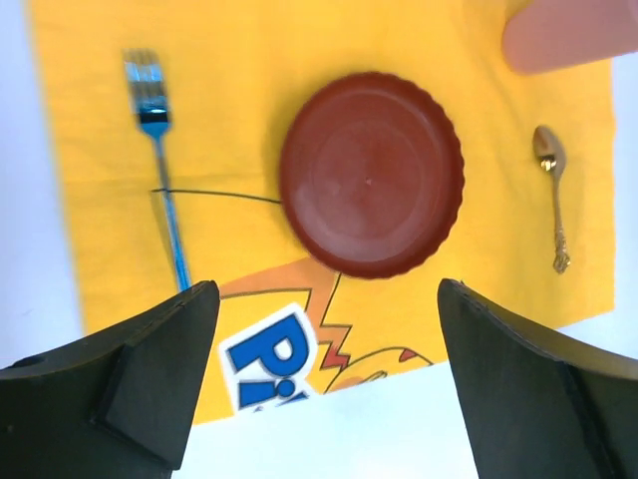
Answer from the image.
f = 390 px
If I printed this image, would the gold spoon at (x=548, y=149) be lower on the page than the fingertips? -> No.
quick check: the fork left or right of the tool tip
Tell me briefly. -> I'm going with left.
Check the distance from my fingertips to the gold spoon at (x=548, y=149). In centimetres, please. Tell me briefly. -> It measures 36.8 centimeters.
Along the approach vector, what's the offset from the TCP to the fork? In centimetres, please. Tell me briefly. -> 19.0 centimeters more.
